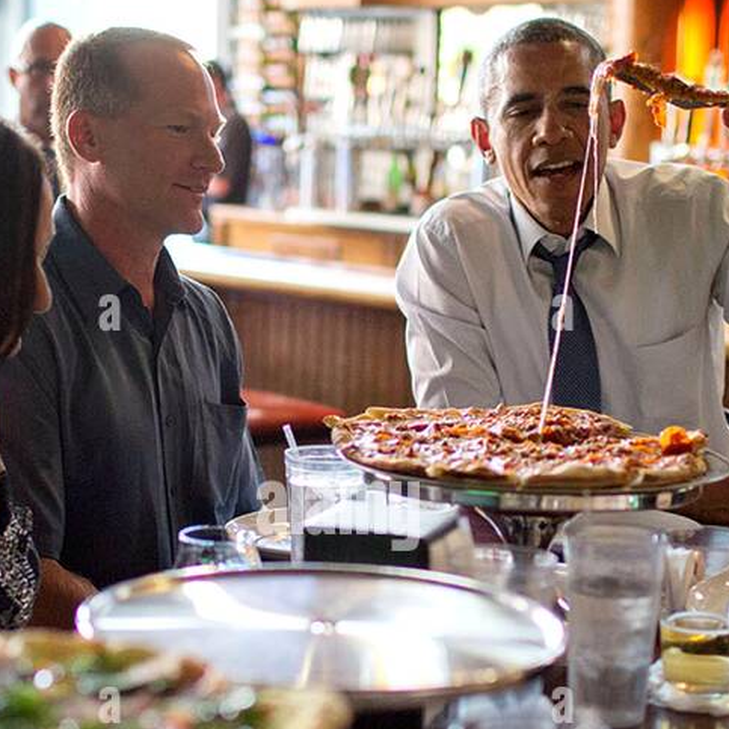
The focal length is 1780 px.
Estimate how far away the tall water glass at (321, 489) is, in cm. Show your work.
Endpoints: (305, 445), (305, 561)
Real size ≈ 15.3 cm
Size in pixels = 561 − 445 = 116 px
Distance = focal length × real size ÷ size in pixels = 1780 × 15.3 ÷ 116 = 234.8 cm
